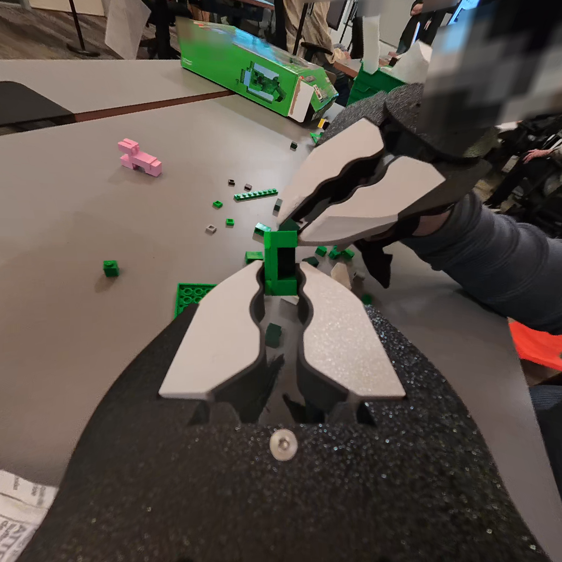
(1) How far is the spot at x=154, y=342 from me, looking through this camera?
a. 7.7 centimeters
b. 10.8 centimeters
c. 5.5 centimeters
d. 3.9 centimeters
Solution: a
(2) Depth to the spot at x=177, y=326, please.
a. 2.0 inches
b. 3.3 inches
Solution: b
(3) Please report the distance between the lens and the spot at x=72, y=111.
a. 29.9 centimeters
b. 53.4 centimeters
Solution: a
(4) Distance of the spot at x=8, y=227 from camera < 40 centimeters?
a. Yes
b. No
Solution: a
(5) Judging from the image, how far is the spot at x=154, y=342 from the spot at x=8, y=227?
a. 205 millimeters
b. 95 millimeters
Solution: a
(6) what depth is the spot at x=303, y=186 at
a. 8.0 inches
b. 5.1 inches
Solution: b
